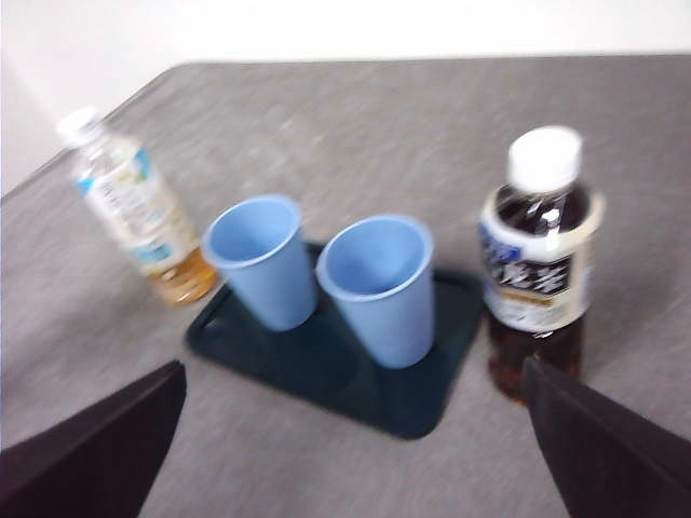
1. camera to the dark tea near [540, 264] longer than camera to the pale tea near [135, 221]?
No.
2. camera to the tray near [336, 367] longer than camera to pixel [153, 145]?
No.
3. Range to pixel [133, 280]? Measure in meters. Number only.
0.587
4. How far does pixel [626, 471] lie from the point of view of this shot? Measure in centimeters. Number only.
8.3
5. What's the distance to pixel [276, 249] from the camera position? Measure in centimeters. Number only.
39.5
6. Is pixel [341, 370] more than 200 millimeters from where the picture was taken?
Yes.
